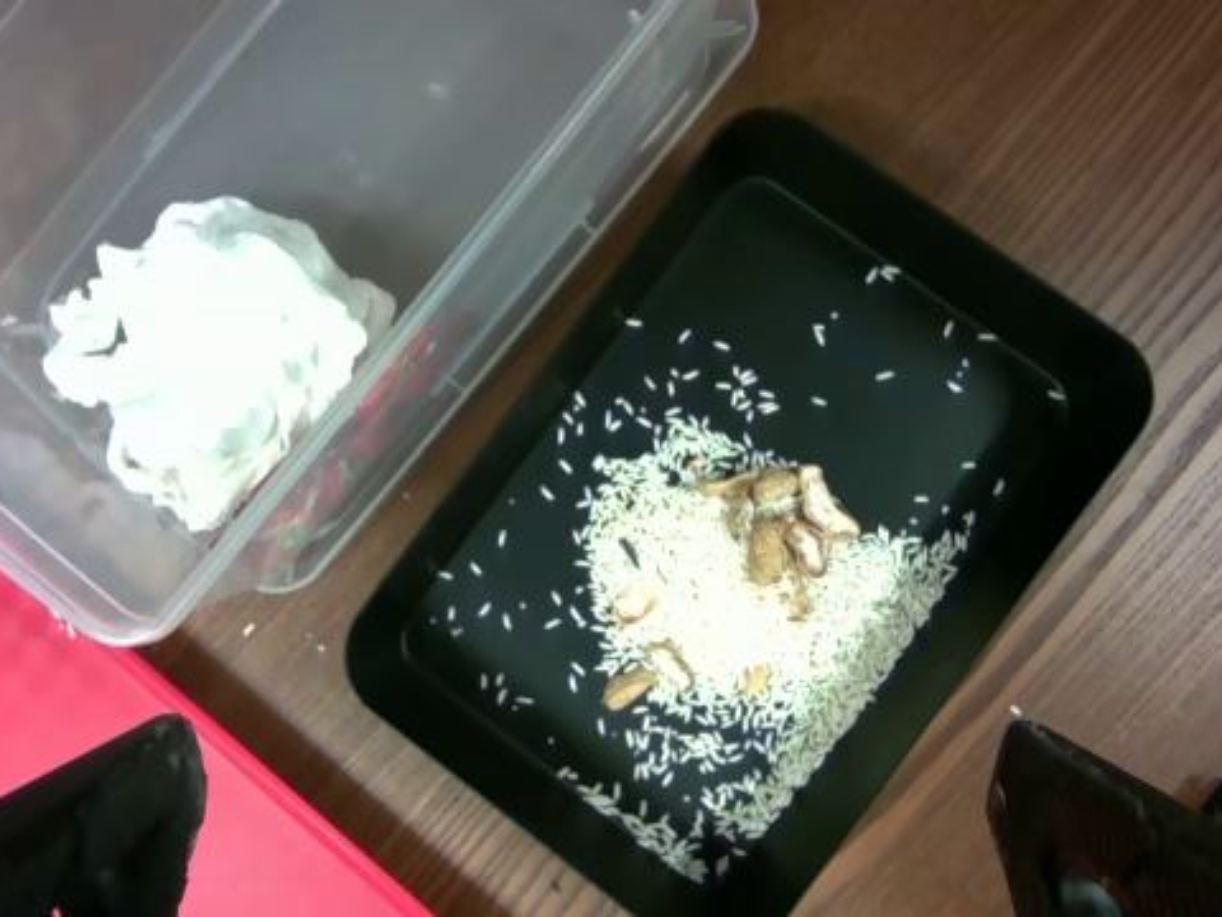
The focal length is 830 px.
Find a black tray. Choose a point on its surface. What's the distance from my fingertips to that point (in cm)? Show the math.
Where the fingertips would meet: pixel (593, 760), depth ≈ 9.5 cm
Black tray: pixel (787, 217), depth ≈ 33.7 cm
Forward = object depth - fingertip depth = 33.7 - 9.5 = 24.2 cm
Right of the fingertips ≈ 7.9 cm
Down from the fingertips ≈ -13.2 cm
Total distance = sqrt(forward^2 + right^2 + down^2) = sqrt(24.2^2 + 7.9^2 + (-13.2)^2) = 28.7 cm
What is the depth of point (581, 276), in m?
0.342
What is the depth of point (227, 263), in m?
0.305
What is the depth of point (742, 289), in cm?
33.6
